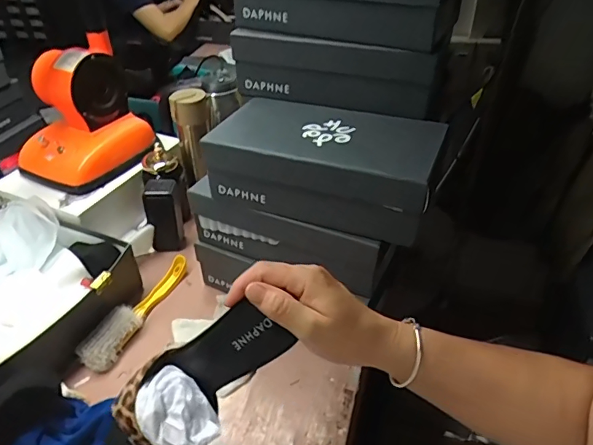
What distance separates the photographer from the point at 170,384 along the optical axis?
0.393 metres

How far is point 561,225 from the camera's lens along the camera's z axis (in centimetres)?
100.1

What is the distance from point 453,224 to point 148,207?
63.8 centimetres

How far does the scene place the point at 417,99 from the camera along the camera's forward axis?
0.683m

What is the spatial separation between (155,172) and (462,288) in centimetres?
71.2

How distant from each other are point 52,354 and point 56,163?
35.8 centimetres

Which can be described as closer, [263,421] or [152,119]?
[263,421]

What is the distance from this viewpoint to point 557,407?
365 millimetres

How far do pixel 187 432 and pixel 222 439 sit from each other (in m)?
0.249

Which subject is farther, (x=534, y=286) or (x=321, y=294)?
(x=534, y=286)

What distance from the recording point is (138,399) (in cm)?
39.0

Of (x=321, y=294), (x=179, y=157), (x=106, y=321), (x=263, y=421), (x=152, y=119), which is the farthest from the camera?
(x=152, y=119)

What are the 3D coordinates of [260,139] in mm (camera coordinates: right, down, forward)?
(-45, -106, 599)

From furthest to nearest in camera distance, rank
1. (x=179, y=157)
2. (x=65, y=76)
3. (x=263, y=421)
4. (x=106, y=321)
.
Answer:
1. (x=179, y=157)
2. (x=65, y=76)
3. (x=106, y=321)
4. (x=263, y=421)

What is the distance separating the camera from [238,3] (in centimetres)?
67.7

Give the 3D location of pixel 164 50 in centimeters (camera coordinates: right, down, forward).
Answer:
(-30.2, -39.6, 108.3)

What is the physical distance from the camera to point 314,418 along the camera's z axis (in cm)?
61.4

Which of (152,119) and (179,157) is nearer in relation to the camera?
(179,157)

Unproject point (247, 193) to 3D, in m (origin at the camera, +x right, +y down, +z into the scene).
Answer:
(-0.065, -0.039, 0.636)

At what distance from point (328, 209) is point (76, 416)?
414 millimetres

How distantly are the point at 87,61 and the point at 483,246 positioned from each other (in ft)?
2.893

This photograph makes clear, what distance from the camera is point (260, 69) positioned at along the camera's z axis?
2.345ft

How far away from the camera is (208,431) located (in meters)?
0.385
